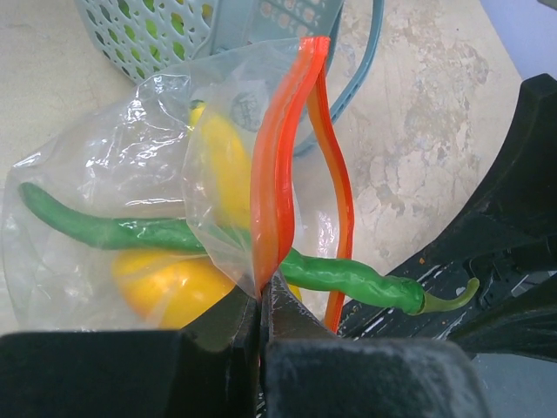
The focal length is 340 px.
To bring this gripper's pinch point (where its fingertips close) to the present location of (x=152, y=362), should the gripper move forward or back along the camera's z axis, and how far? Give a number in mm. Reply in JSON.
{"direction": "back", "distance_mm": 117}

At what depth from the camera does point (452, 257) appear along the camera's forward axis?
218 millimetres

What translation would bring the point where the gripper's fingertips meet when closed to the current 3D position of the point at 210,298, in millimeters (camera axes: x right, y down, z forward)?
(-36, 28, 58)

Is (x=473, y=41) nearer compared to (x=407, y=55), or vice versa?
(x=407, y=55)

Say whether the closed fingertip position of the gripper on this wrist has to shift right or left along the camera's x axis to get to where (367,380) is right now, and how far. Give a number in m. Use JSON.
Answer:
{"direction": "right", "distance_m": 0.016}

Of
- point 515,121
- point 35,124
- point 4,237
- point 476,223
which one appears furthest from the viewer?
point 35,124

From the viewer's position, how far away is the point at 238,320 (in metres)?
0.08

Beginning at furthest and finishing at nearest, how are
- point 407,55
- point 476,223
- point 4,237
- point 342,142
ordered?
point 407,55, point 342,142, point 4,237, point 476,223

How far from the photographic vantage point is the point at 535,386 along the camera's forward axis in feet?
1.46

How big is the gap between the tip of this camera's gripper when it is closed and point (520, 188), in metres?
0.14

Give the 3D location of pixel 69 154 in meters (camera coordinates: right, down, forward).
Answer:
(-0.194, -0.052, 0.304)

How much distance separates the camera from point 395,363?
0.03m

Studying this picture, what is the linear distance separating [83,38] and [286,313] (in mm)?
370

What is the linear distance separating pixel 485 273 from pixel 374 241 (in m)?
0.17

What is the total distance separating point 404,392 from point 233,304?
0.07m

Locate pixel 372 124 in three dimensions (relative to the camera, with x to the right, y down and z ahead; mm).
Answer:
(118, -115, 446)

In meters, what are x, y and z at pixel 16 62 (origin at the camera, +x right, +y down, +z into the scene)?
(-0.242, -0.136, 0.304)

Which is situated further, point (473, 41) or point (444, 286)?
point (473, 41)

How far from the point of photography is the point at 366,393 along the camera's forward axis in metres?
0.03

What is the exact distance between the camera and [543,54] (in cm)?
59.1

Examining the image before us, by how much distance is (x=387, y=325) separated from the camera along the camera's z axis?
0.39m

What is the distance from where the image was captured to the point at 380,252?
0.41 meters

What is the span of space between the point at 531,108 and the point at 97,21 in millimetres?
315

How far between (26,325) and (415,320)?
38.9cm

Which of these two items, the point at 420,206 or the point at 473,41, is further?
the point at 473,41

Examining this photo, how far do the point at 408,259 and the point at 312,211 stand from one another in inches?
5.58

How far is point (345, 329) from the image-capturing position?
37.1cm
